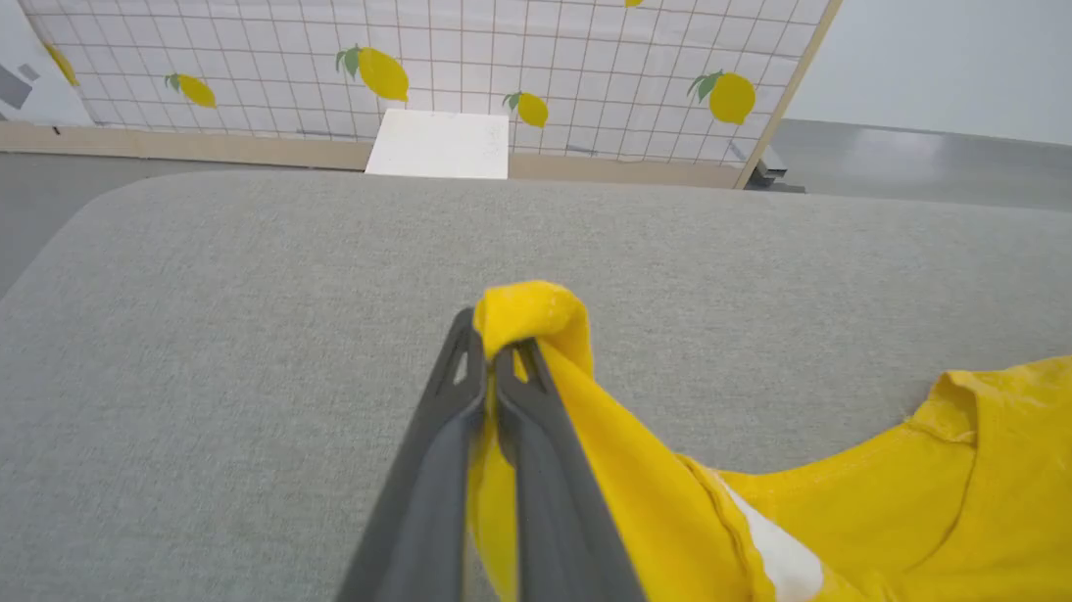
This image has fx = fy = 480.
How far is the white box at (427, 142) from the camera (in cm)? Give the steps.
Real size ≈ 21.8 cm
Endpoints: (375, 140), (509, 147)
Apparent size = √((509 − 375)² + (147 − 140)²) = 134 px
Distance = focal length × real size ÷ apparent size = 480 × 21.8 ÷ 134 = 78.1 cm
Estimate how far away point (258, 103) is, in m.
0.845
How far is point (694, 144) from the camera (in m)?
0.857
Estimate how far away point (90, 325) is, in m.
0.278
